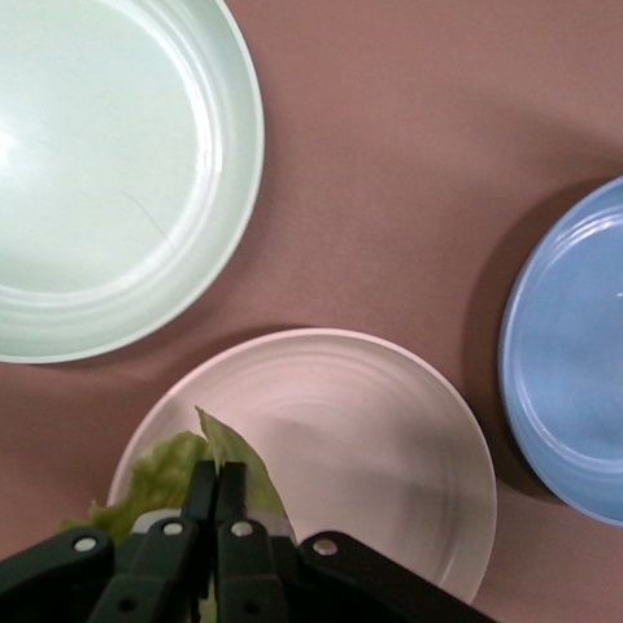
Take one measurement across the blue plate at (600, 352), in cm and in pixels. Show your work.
Actual span: about 16.2 cm
Edge pixels: (580, 201), (580, 512)
Span in pixels = 512 - 201 = 311 px
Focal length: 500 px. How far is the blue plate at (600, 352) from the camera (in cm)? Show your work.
Distance = focal length * actual span / span in pixels = 500 * 16.2 / 311 = 26.0 cm
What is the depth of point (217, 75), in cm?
22.8
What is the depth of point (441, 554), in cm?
26.9
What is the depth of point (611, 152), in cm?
27.9
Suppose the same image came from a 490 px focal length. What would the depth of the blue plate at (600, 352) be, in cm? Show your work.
Distance = focal length * actual span / span in pixels = 490 * 16.2 / 311 = 25.5 cm
